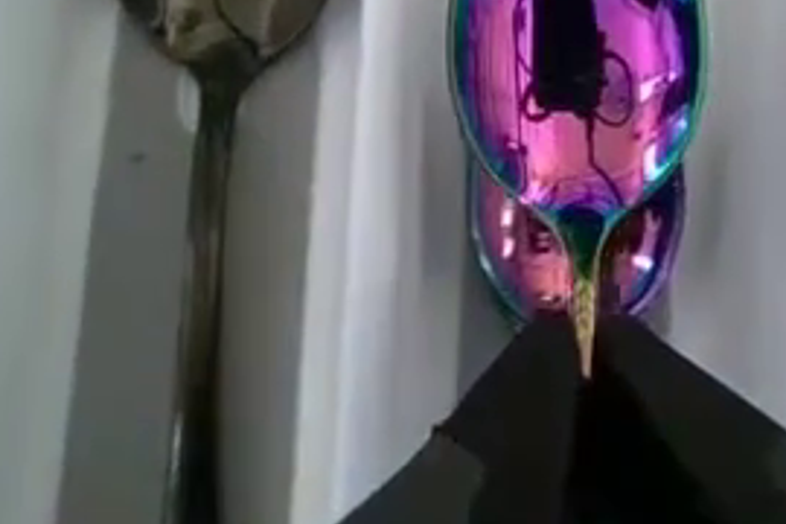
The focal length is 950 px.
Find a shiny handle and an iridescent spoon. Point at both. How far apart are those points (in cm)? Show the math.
Shiny handle: pixel (190, 522), depth ≈ 13.8 cm
Iridescent spoon: pixel (577, 21), depth ≈ 10.9 cm
Gap in the image plane ≈ 8.7 cm
Depth gap = 13.8 - 10.9 = 2.9 cm
Distance = sqrt(gap in the image plane^2 + depth gap^2) = sqrt(8.7^2 + 2.9^2) = 9.2 cm
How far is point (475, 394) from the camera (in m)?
0.08
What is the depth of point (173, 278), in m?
0.15
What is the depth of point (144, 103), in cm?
15.5
